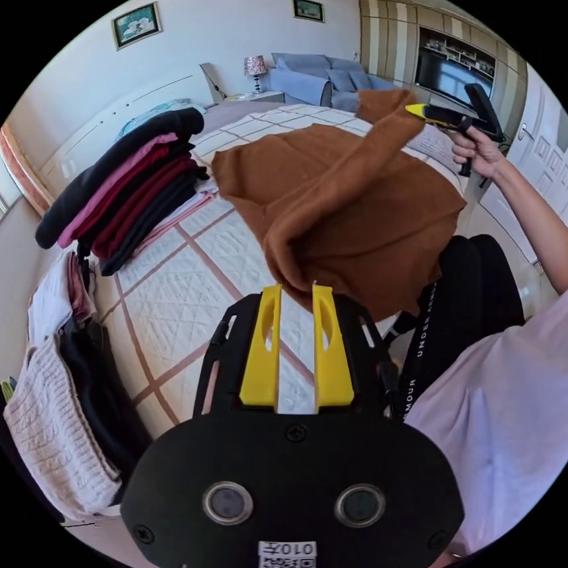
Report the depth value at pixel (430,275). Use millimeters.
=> Roughly 357 mm.
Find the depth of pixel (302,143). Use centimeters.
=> It's roughly 49.7 cm from the lens.
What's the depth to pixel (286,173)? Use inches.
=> Looks like 16.8 in.
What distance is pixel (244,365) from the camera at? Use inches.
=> That's 2.9 in.
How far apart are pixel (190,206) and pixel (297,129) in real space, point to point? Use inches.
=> It comes to 22.1 in.
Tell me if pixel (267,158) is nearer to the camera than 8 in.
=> nope
